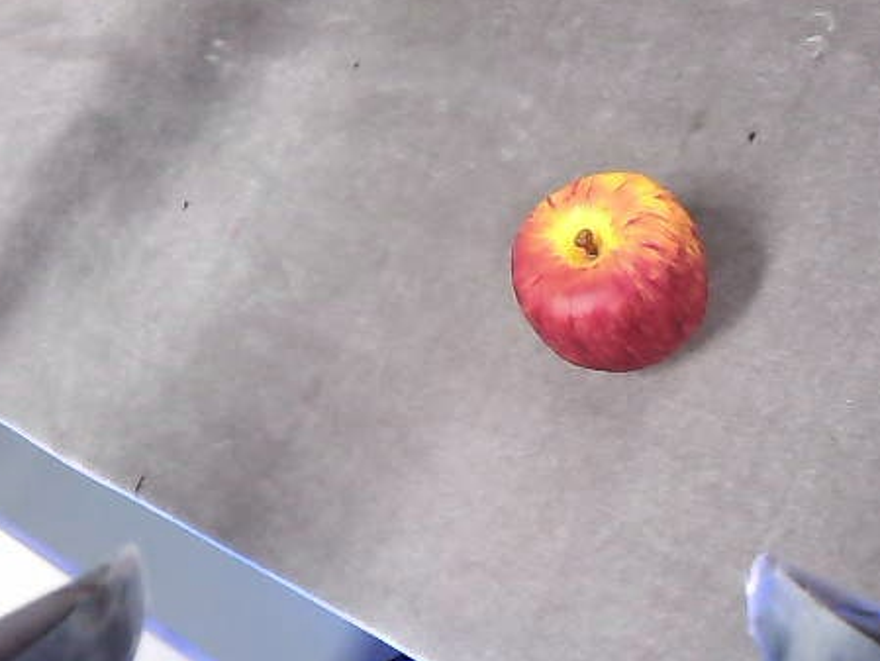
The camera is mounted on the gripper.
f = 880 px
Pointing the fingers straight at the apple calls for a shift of 5.5 centimeters to the right and 0.4 centimeters up.
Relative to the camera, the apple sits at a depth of 31.0 centimeters.
